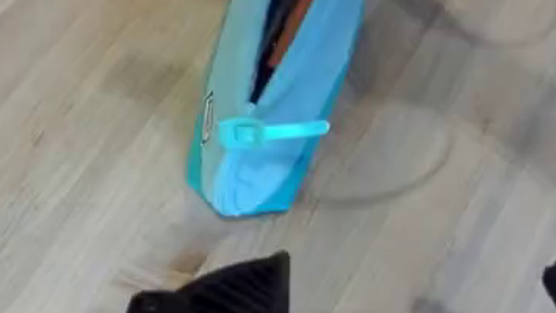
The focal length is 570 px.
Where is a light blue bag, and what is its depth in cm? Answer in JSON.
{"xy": [254, 140], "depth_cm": 31.3}
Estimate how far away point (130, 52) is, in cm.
42.3
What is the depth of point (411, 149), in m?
0.423
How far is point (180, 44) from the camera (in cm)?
42.8
